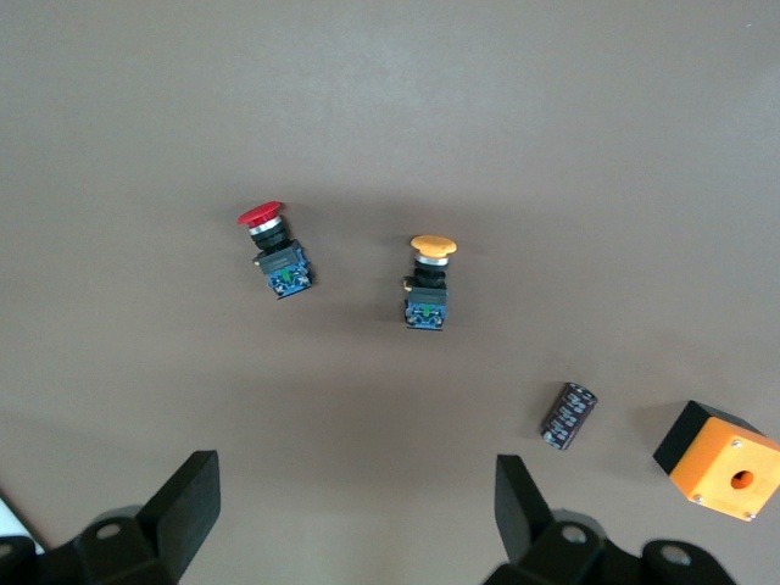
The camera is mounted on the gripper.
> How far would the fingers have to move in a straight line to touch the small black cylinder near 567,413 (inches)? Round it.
About 14 inches.
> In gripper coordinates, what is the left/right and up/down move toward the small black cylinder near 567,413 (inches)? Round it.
Right 7 inches, then down 4 inches.
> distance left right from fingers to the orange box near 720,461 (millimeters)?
Right 315 millimeters.
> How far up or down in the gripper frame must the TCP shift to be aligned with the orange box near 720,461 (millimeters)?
Down 124 millimeters.
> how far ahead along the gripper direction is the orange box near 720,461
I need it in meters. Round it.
About 0.25 meters.
